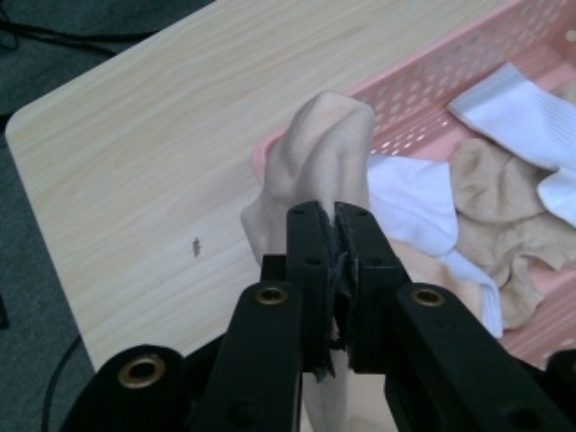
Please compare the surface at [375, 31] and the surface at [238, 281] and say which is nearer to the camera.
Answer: surface at [238, 281]
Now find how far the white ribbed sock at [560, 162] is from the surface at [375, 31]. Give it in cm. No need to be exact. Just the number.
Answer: 20
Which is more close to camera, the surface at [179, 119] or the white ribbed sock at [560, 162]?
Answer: white ribbed sock at [560, 162]
